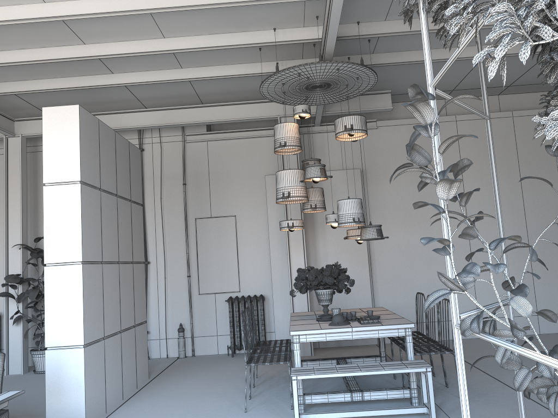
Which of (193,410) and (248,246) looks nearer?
(193,410)

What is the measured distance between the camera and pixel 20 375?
7528 mm

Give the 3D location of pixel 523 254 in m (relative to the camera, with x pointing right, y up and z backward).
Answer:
(4.18, -0.79, -8.26)

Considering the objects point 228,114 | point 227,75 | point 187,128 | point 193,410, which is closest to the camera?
point 193,410

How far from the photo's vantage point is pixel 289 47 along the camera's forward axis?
6463 mm

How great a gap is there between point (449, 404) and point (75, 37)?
5810 millimetres

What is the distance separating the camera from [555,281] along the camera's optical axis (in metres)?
8.19

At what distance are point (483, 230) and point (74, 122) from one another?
667 cm

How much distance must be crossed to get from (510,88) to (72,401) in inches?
332

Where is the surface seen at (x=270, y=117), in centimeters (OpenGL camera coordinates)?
(-15, 151, -796)

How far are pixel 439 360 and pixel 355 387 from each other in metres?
2.28

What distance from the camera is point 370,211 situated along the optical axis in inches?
331

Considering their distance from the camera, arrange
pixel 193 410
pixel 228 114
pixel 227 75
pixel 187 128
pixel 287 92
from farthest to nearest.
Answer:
1. pixel 187 128
2. pixel 228 114
3. pixel 227 75
4. pixel 287 92
5. pixel 193 410

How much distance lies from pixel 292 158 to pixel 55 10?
13.3ft

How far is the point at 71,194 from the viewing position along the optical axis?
4.92 meters

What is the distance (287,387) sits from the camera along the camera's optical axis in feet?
18.8

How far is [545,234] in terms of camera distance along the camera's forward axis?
326 inches

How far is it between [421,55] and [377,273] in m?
3.61

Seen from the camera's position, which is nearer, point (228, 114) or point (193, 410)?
point (193, 410)

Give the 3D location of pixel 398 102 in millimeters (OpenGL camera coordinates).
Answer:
(2243, 2008, -9060)

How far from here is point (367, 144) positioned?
856 centimetres

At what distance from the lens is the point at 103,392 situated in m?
5.13

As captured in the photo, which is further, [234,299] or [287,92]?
[234,299]
